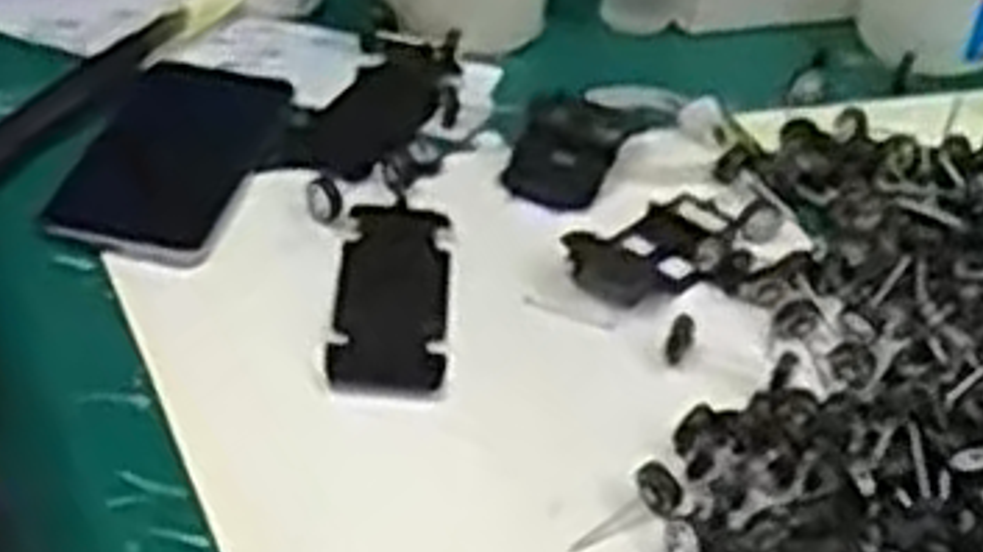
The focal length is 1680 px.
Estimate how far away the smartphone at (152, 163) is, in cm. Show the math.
Opposite edges: (45, 228), (290, 86)
True size across the view ~ 13.0 cm
Apparent size = sqrt((290 - 45)**2 + (228 - 86)**2) = 283 px
Depth = focal length * true size / apparent size = 1680 * 13.0 / 283 = 77.2 cm
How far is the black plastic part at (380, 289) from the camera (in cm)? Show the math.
Opposite edges: (400, 203), (384, 395)
True size across the view ~ 8.1 cm
Apparent size = sqrt((400 - 384)**2 + (395 - 203)**2) = 193 px
Depth = focal length * true size / apparent size = 1680 * 8.1 / 193 = 70.5 cm
